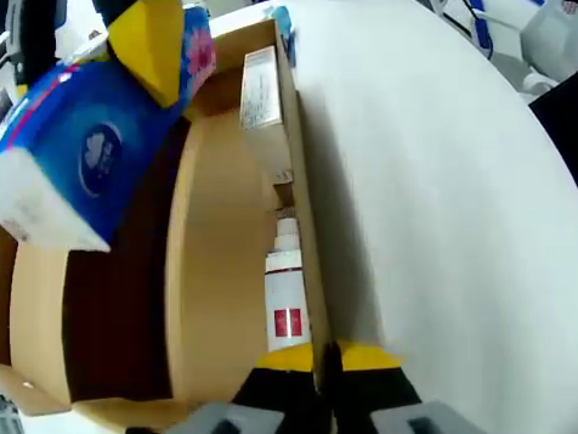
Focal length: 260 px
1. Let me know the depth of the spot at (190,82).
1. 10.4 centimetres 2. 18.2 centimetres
1
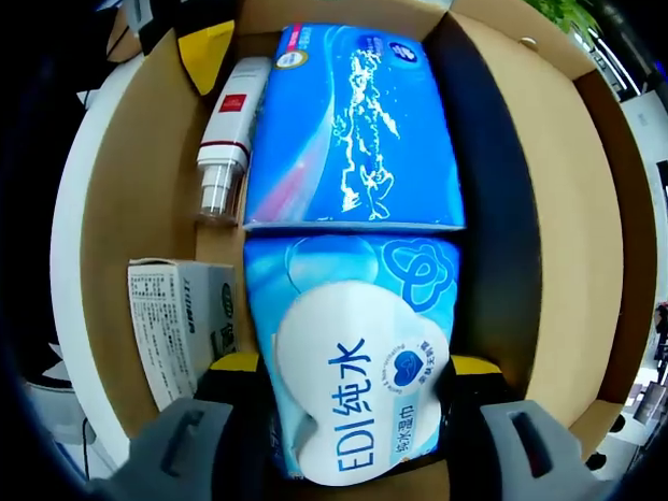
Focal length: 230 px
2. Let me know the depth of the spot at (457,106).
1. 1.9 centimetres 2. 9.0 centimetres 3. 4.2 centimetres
2
